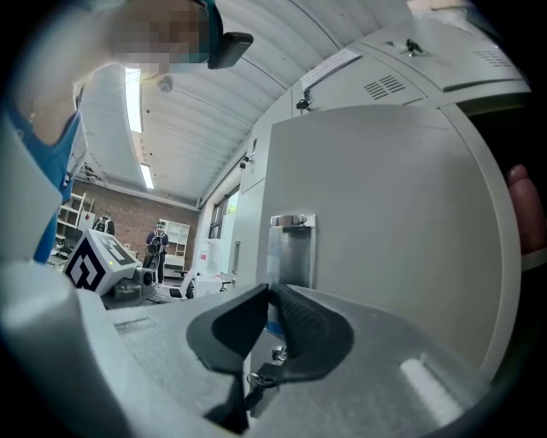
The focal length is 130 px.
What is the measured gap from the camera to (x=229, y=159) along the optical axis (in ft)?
7.63

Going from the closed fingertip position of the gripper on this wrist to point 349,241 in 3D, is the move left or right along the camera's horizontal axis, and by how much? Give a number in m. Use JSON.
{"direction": "right", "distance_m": 0.076}

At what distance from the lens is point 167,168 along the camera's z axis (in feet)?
8.34

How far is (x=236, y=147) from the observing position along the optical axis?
2101 mm

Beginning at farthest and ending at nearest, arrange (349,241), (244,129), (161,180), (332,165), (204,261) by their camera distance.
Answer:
(161,180) > (244,129) > (204,261) > (332,165) > (349,241)

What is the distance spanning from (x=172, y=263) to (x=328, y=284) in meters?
4.79

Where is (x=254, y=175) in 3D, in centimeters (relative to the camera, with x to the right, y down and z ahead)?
(-6.9, -15.0, 43.0)

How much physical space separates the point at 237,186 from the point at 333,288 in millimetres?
3042

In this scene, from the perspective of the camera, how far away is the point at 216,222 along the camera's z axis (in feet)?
11.62

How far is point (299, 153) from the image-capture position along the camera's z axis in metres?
0.15

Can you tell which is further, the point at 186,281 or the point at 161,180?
the point at 161,180

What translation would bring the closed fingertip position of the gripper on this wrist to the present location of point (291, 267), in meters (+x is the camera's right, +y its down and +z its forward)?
(0.023, -0.008, 0.008)

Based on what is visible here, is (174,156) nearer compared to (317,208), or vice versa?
(317,208)

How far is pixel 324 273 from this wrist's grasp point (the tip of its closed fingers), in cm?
5.3

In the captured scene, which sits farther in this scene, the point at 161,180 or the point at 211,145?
the point at 161,180

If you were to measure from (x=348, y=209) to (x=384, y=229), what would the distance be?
0.132 ft

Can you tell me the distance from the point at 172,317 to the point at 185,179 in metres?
3.99

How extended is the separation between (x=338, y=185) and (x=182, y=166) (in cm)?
346.0

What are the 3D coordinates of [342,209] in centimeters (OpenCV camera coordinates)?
(6.5, -1.0, 11.5)

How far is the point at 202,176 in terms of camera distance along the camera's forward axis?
9.745 ft

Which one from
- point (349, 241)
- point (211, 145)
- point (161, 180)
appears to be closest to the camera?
point (349, 241)

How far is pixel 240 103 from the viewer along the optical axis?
130.8 cm

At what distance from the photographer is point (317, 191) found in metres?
0.13

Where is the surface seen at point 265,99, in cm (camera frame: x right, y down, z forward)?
(-11.1, -149.7, 127.2)

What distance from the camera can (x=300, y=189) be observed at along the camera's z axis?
0.14 m

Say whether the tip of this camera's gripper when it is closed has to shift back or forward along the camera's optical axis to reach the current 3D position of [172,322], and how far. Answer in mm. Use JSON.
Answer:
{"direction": "back", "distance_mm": 67}
